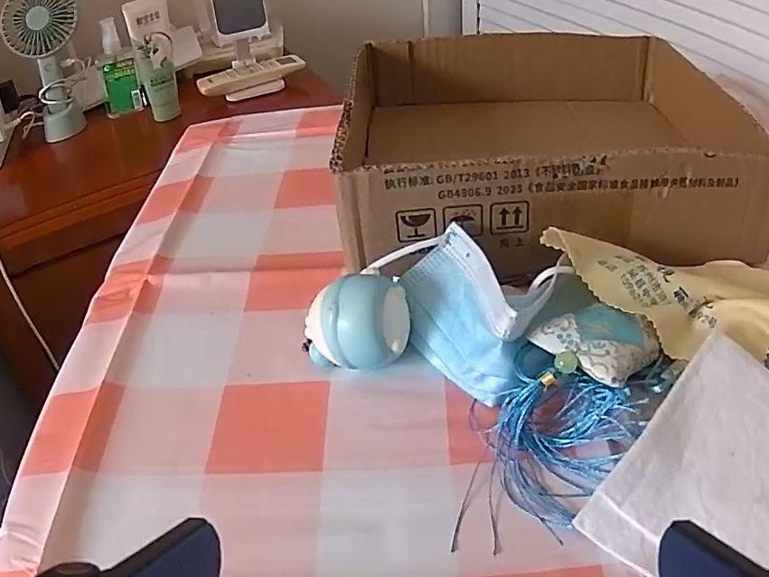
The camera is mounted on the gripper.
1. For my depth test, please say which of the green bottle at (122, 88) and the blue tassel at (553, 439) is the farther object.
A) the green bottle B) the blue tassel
A
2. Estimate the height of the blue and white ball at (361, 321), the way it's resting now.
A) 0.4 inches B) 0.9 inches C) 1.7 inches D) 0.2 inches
C
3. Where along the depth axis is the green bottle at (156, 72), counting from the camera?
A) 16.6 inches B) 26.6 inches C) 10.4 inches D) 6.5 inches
B
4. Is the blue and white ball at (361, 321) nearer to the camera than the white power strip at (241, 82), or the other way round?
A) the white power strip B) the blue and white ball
B
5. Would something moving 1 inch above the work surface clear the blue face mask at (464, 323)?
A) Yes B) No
B
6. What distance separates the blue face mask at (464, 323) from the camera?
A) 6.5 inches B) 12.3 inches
B
